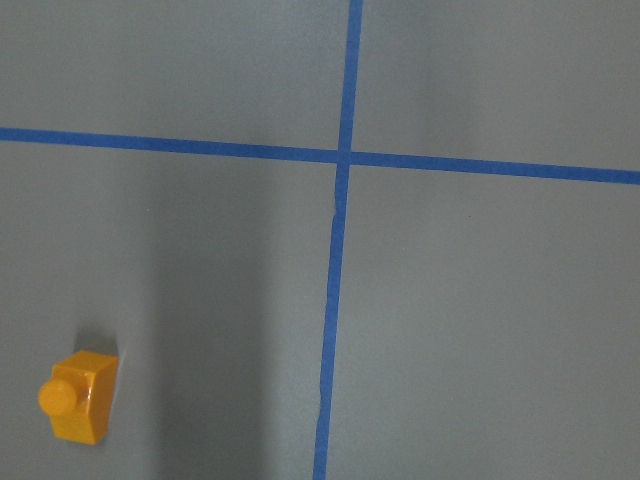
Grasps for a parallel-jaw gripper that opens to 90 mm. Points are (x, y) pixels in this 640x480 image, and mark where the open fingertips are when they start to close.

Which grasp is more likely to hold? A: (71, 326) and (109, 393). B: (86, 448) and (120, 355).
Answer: B

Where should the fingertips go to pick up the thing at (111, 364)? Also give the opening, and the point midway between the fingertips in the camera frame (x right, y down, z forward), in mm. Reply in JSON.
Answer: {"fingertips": [[34, 388], [133, 398]], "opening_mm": 77, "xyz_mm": [-180, 117, 349]}

